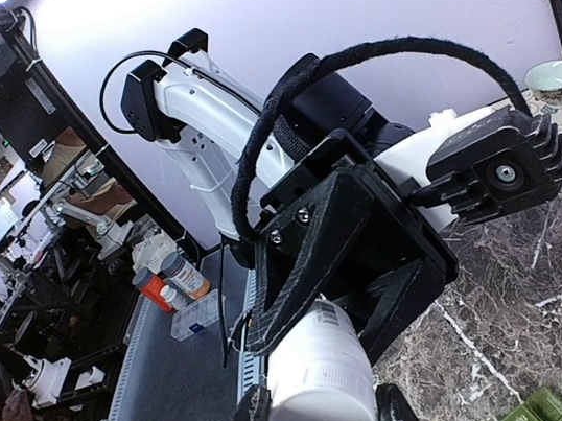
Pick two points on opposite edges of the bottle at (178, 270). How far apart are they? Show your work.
Physical span ≈ 11.1 cm
Opposite edges: (165, 257), (204, 294)
Apparent span = √((204 - 165)² + (294 - 257)²) = 54 px
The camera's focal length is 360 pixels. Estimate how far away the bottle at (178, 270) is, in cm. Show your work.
Depth = focal length × physical span / apparent span = 360 × 11.1 / 54 = 74.0 cm
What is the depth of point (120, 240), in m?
1.215
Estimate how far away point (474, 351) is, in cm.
36.3
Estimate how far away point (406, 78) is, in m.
0.661
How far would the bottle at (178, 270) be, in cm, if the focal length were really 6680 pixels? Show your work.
Depth = focal length × physical span / apparent span = 6680 × 11.1 / 54 = 1373.1 cm
